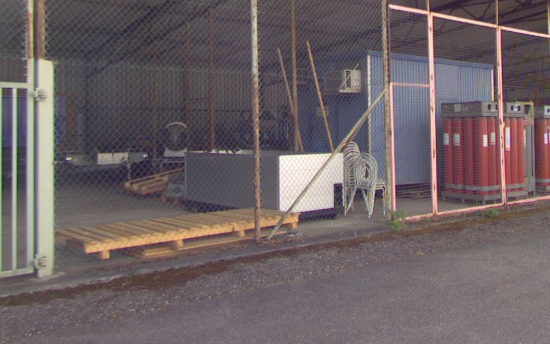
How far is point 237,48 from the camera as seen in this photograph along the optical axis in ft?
68.4

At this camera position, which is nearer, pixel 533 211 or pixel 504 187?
pixel 533 211

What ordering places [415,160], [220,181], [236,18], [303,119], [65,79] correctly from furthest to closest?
[65,79], [236,18], [303,119], [415,160], [220,181]

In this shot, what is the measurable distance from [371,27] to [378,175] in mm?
11047

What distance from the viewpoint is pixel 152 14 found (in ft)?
49.1

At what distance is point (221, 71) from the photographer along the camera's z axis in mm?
22798

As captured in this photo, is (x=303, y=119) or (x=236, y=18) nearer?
(x=303, y=119)

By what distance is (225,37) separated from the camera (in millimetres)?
19064

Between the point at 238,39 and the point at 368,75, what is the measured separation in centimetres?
976

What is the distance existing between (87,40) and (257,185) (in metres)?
13.4

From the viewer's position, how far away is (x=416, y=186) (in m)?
13.8

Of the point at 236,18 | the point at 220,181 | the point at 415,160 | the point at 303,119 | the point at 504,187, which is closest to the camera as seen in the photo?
the point at 220,181

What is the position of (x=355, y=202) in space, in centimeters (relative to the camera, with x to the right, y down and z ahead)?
(147, 53, 1042)

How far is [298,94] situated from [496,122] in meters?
3.75

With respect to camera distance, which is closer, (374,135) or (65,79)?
(374,135)

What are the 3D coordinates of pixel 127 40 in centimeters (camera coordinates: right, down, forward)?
(-494, -424, 1857)

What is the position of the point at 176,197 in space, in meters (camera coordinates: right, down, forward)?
(-1.87, 0.45, 10.85)

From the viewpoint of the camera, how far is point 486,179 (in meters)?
10.3

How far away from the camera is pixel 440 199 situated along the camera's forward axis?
11.2m

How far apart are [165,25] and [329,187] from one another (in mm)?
7891

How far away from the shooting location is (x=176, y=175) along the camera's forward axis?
1158cm

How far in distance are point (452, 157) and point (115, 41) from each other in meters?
11.1

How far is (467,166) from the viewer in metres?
10.5
